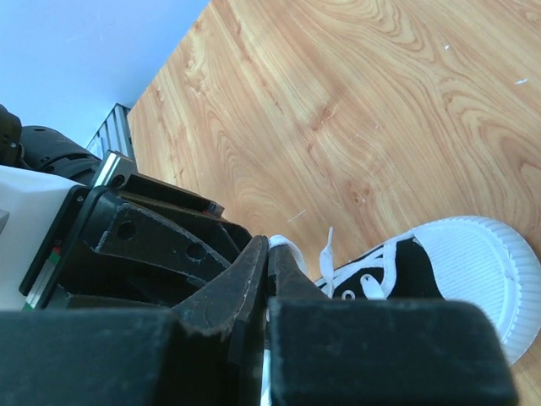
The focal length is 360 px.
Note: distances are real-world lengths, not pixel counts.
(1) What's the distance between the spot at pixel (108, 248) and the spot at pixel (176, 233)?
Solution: approximately 27 millimeters
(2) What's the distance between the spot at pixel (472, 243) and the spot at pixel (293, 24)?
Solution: approximately 312 millimeters
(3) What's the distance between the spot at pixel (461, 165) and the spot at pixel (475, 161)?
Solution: approximately 10 millimeters
